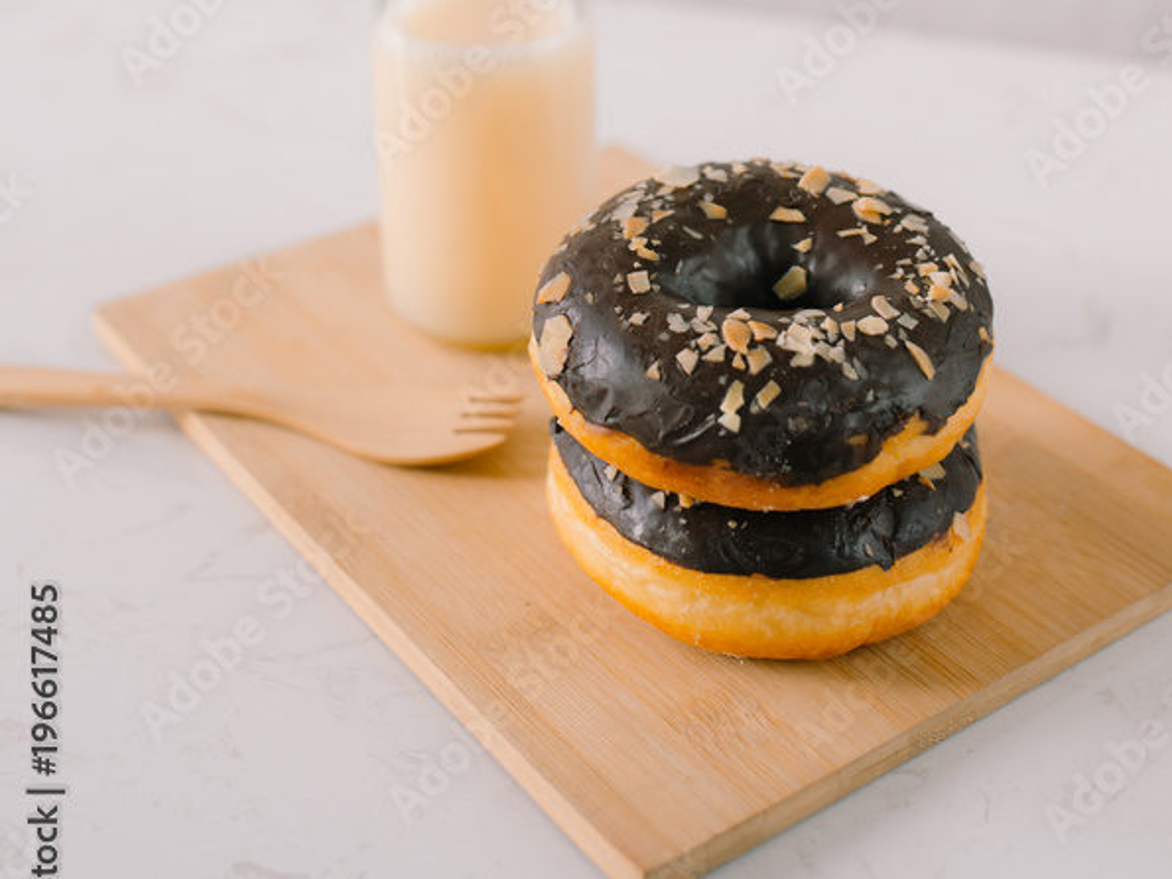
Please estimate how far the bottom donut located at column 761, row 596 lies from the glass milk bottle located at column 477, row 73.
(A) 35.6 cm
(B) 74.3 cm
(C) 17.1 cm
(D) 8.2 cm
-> (C) 17.1 cm
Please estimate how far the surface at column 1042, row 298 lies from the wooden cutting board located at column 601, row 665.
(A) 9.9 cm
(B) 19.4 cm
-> (B) 19.4 cm
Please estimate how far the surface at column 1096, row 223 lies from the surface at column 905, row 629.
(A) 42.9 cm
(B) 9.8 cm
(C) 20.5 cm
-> (C) 20.5 cm
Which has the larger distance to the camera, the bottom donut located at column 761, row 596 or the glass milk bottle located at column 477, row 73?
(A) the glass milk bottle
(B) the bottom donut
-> (A) the glass milk bottle
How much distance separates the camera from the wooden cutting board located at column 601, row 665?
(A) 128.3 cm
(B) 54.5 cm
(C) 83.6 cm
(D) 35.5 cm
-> (B) 54.5 cm
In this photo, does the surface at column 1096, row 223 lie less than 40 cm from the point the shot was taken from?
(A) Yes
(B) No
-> (B) No
